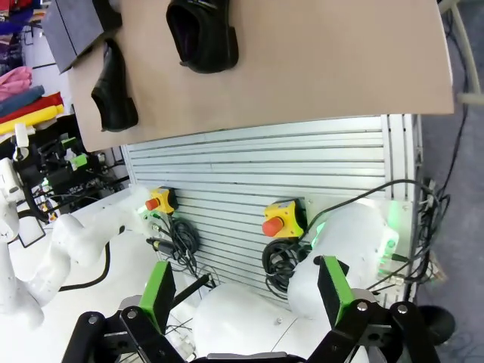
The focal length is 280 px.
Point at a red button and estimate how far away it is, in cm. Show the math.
Pixel: (271, 227)
Edges: (264, 233), (280, 218)
Apparent span = √((280 - 264)² + (233 - 218)²) = 22 px
Real span ≈ 4.9 cm
Depth = focal length × real span / apparent span = 280 × 4.9 / 22 = 62.4 cm
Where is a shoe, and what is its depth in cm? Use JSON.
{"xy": [206, 39], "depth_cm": 37.9}
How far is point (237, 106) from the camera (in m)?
0.485
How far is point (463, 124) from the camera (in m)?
0.866
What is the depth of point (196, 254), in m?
1.029
